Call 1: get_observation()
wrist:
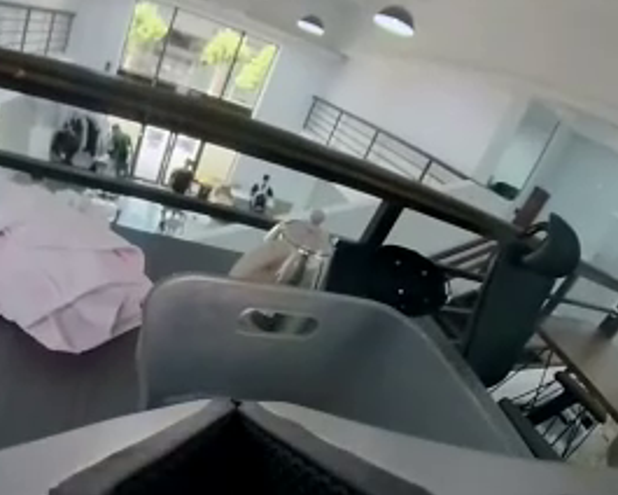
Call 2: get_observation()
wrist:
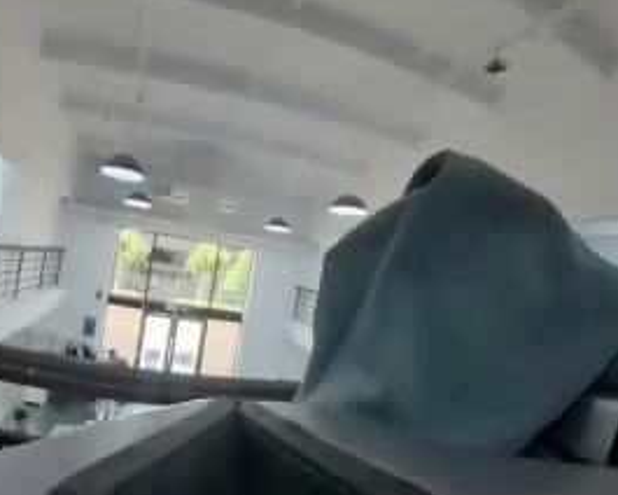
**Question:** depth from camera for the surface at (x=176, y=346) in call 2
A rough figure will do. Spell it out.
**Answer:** Six hundred seventy-one centimetres.

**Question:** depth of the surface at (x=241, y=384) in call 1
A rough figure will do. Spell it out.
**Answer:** Thirty-one centimetres.

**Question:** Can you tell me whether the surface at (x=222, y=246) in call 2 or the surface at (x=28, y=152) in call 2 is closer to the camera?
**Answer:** The surface at (x=28, y=152) in call 2.

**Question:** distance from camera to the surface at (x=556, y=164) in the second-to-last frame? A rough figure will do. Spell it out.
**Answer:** Four hundred eighty-eight centimetres.

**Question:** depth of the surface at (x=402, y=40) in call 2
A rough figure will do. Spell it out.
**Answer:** Three hundred forty centimetres.

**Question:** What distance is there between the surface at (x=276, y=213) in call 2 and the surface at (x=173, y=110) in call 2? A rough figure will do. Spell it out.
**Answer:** Three hundred twenty centimetres.

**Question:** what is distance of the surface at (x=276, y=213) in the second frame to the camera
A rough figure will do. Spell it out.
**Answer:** Seven hundred forty-one centimetres.

